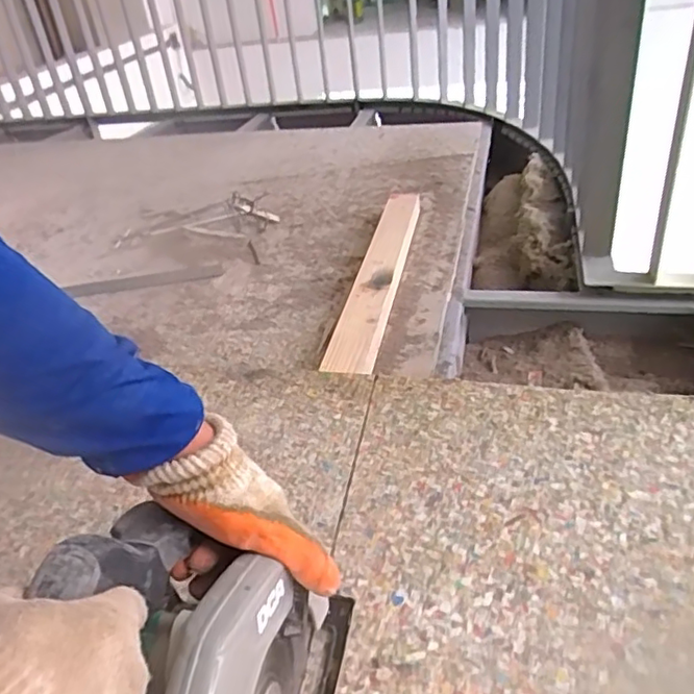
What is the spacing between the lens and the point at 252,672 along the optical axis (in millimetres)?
342

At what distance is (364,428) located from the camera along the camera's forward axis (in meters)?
0.69

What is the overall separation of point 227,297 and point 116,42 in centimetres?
169.3

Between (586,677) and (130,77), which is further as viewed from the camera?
(130,77)

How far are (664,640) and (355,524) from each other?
0.860ft

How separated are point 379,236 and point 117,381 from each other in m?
0.82

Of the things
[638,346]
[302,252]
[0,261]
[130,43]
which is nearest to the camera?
[0,261]

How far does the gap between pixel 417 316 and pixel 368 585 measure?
0.50m

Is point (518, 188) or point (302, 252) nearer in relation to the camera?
point (302, 252)

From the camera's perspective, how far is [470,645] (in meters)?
0.49

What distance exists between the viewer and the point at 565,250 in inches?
44.91

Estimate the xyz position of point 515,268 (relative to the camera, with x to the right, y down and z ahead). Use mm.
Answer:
(334, -157, 1249)

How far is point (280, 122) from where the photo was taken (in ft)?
6.62

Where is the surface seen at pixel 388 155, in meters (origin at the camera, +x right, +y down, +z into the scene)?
(0.103, -0.479, 1.563)

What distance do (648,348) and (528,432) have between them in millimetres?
428

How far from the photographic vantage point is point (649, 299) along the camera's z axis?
94.6cm

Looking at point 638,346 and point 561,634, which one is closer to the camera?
point 561,634

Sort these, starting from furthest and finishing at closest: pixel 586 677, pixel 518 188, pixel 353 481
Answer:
pixel 518 188 > pixel 353 481 > pixel 586 677

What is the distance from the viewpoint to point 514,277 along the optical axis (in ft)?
3.99

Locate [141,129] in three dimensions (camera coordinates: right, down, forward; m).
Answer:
(-0.692, -0.731, 2.083)

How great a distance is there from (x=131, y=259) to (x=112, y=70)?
4.681 ft

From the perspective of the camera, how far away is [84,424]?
0.35 metres

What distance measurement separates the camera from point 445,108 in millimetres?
1780
